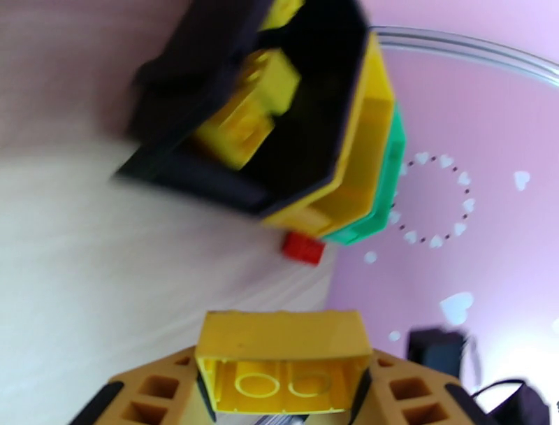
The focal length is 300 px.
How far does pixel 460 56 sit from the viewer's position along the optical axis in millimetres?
386

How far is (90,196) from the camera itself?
0.132 m

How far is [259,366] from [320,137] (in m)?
0.159

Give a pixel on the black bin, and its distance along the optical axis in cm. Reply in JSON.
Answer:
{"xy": [209, 184], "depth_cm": 15.8}

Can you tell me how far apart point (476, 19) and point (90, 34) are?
497 mm

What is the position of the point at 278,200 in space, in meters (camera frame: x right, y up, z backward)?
(-0.002, 0.013, -0.201)

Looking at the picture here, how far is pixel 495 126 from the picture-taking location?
1.265ft

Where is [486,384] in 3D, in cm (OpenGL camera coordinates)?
(44.0, -35.3, -42.0)

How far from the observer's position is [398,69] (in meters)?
0.465

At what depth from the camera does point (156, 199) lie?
0.567 feet

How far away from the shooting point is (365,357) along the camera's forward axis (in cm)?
6.8

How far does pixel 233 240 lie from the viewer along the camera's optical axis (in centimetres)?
25.0

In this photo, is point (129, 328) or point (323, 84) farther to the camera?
point (323, 84)

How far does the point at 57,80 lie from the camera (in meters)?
0.095

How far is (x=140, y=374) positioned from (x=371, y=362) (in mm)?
65

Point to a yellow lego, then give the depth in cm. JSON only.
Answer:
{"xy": [284, 360], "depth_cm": 6.5}

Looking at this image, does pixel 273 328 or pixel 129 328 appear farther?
pixel 129 328

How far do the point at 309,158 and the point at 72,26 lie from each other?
0.174 m

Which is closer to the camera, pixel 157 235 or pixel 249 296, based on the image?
pixel 157 235
